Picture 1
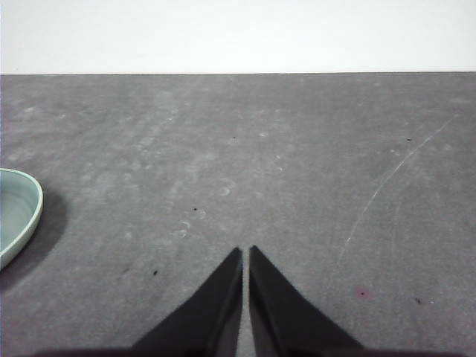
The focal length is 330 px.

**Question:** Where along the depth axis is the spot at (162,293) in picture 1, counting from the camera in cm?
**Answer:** 25.1 centimeters.

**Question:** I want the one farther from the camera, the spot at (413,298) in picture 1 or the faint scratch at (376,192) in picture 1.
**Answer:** The faint scratch at (376,192) in picture 1.

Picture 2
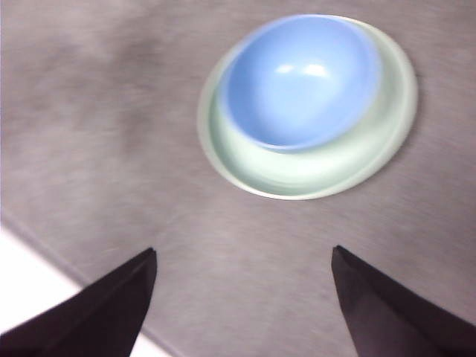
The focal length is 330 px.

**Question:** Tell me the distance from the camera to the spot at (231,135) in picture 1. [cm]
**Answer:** 46.8 centimeters.

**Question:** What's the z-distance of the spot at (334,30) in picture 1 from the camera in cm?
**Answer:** 63.2 centimeters.

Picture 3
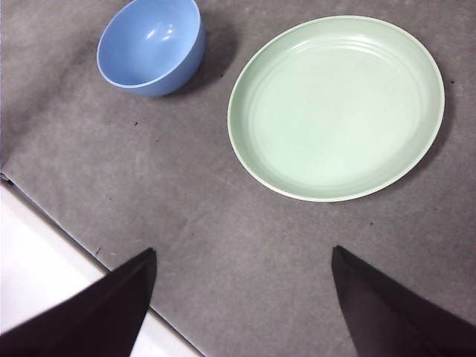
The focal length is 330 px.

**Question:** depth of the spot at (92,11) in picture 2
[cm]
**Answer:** 49.7 centimeters.

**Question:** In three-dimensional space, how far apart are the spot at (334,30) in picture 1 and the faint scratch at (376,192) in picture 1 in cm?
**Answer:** 41.1 centimeters.

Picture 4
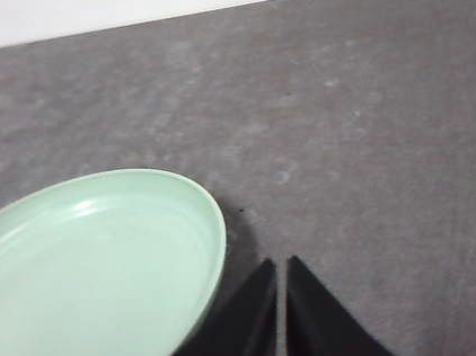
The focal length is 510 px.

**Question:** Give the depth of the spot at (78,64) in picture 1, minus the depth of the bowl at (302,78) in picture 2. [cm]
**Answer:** 35.6 centimeters.

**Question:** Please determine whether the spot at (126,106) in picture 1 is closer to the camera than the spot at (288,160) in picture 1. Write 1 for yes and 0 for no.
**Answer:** 0

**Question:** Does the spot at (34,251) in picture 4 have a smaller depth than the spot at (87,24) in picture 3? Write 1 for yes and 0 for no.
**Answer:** 1

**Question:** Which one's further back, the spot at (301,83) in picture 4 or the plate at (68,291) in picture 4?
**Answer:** The spot at (301,83) in picture 4.

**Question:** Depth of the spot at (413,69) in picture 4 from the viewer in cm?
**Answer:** 43.4 centimeters.

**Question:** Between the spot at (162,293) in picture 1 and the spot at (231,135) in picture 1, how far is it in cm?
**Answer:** 26.5 centimeters.

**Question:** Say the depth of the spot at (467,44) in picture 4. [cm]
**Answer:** 44.6 centimeters.

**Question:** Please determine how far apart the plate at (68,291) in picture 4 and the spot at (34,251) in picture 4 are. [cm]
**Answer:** 5.0 centimeters.

